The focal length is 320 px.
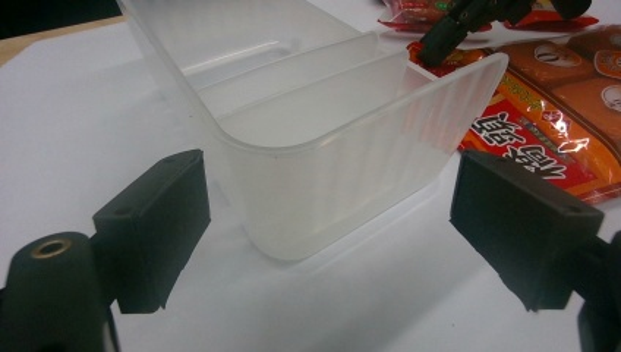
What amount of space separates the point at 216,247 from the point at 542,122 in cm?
23.5

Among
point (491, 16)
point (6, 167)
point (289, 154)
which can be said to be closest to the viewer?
point (289, 154)

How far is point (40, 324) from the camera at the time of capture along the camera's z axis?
47mm

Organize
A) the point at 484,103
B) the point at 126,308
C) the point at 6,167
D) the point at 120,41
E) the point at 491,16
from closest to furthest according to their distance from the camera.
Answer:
the point at 126,308, the point at 484,103, the point at 6,167, the point at 491,16, the point at 120,41

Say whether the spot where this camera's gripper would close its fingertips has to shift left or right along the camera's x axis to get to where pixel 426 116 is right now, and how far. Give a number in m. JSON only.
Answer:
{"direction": "right", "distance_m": 0.042}

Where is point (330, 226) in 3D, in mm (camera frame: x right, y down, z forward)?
(9, 24, 152)

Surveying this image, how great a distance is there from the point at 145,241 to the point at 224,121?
0.310 feet

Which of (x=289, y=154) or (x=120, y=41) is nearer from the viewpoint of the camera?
(x=289, y=154)

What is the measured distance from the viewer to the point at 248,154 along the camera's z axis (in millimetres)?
95

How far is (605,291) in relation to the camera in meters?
0.061

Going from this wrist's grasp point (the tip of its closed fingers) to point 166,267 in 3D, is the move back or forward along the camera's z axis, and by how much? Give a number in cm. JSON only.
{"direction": "back", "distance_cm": 3.2}

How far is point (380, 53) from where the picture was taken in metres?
0.217

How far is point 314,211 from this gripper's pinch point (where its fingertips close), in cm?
2.9

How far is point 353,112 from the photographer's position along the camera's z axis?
20.5cm

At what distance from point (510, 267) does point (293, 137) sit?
0.132 meters

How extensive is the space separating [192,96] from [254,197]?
0.042 metres

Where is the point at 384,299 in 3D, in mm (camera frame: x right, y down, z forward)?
(36, 60, 154)

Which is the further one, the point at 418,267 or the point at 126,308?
the point at 418,267

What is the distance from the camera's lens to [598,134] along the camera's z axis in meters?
0.210

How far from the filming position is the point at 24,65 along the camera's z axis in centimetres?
30.4

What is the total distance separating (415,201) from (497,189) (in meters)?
0.112

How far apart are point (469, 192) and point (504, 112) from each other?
0.583ft

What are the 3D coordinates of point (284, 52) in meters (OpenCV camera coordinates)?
(-0.025, -0.123, 0.314)

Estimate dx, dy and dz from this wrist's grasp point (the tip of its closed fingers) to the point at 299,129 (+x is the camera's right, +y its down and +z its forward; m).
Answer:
(-0.011, -0.023, 0.080)

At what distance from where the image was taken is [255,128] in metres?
0.167

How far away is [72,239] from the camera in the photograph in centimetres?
6.5

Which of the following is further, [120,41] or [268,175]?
[120,41]
